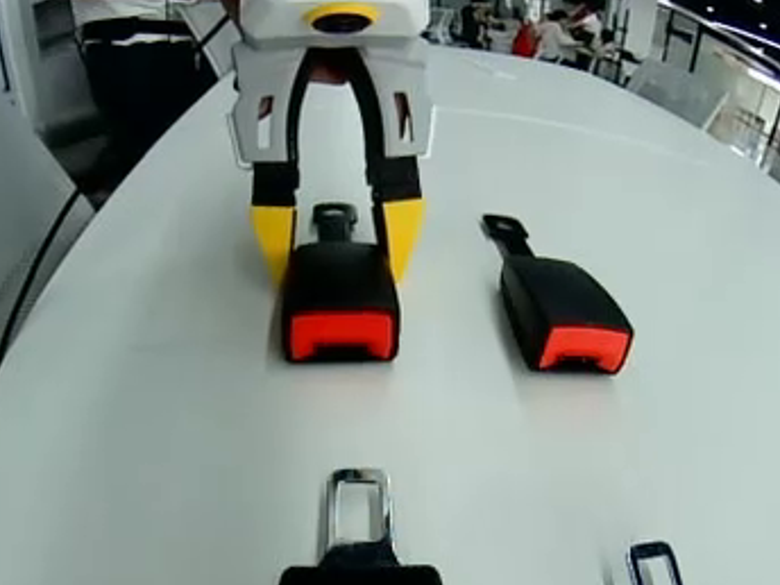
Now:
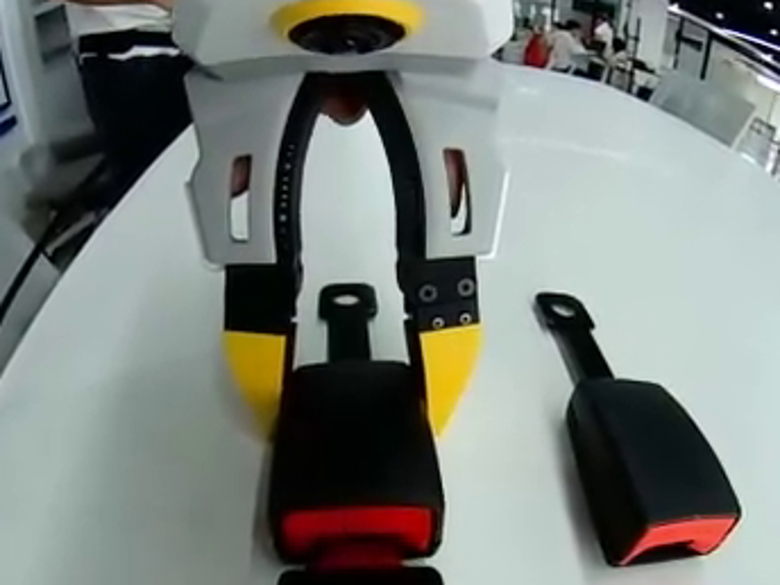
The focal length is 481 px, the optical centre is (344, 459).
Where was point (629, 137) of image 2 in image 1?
[600, 117]
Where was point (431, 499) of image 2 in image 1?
[392, 312]
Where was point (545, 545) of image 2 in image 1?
[481, 358]
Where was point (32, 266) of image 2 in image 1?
[73, 204]
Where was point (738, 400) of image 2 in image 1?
[658, 295]
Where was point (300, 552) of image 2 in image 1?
[302, 354]
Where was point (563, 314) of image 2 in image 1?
[505, 228]
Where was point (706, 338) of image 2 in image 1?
[633, 254]
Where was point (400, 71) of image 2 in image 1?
[365, 46]
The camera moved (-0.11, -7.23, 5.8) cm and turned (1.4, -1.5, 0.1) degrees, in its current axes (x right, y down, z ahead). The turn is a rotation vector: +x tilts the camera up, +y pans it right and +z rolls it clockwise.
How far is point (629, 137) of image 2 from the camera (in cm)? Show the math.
Same point in image 1: (600, 117)
Lens distortion: too large to triangulate
Estimated depth ≈ 52.4 cm
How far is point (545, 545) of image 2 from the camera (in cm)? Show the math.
Same point in image 1: (481, 358)
Lens distortion: too large to triangulate
Estimated depth ≈ 15.7 cm
